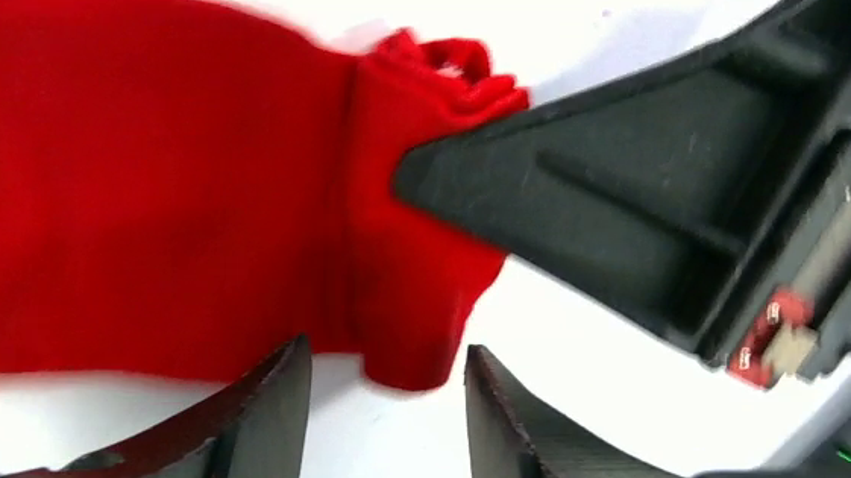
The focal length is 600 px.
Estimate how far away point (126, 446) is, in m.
0.08
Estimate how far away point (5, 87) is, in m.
0.12
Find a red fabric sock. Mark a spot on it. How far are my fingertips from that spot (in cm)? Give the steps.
Where the fingertips would meet: at (388, 355), depth ≈ 14.9 cm
Red fabric sock: at (160, 170), depth ≈ 13.4 cm
Ahead = object depth − fingertip depth = 13.4 − 14.9 = -1.5 cm
Right of the fingertips ≈ -5.1 cm
Down from the fingertips ≈ -4.3 cm
Distance = √(ahead² + right² + down²) = √((-1.5)² + (-5.1)² + (-4.3)²) = 6.8 cm
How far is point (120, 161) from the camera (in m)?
0.13
